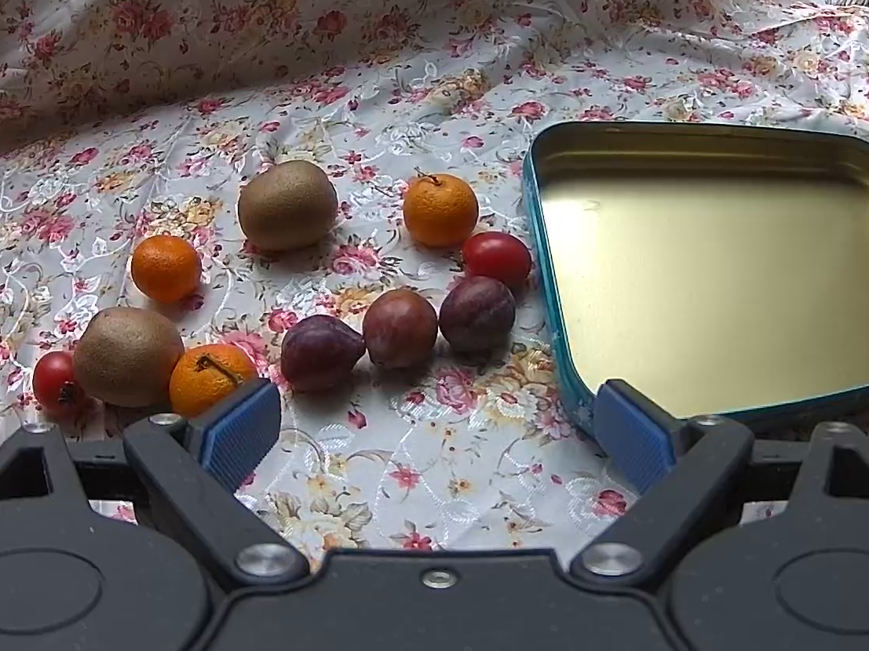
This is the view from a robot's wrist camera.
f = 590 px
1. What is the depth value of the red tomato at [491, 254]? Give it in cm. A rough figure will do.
The red tomato at [491, 254] sits about 30 cm away.
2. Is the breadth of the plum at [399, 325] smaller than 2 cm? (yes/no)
No.
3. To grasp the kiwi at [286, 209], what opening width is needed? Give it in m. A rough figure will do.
That'd be about 0.06 m.
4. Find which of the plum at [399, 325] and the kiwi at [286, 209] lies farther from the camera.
Farther: the kiwi
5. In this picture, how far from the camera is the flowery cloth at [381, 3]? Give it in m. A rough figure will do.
The flowery cloth at [381, 3] sits about 0.47 m away.
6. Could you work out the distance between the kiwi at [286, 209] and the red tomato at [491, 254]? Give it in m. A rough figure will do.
Best guess: 0.11 m.
